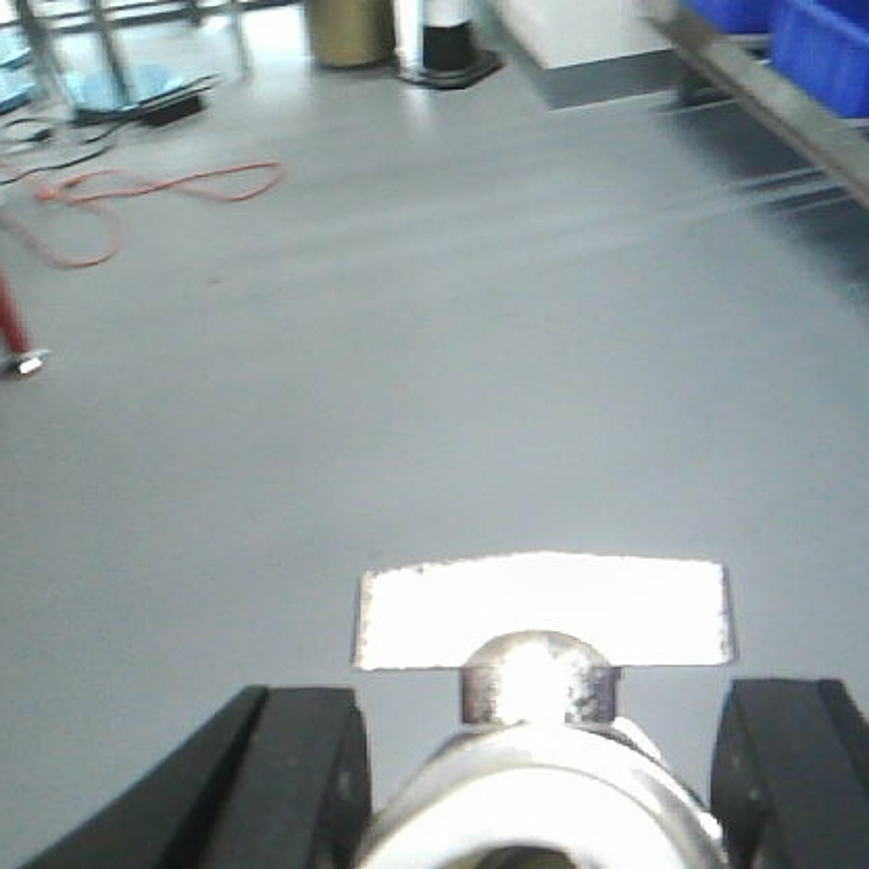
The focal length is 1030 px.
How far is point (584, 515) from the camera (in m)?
1.716
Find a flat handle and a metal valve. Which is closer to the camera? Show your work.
Flat handle: pixel (544, 609), depth ≈ 14.0 cm
Metal valve: pixel (532, 863), depth ≈ 10.9 cm
Comparison: 10.9 < 14.0
Closer: metal valve
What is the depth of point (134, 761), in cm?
134.9
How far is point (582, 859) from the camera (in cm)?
9.8
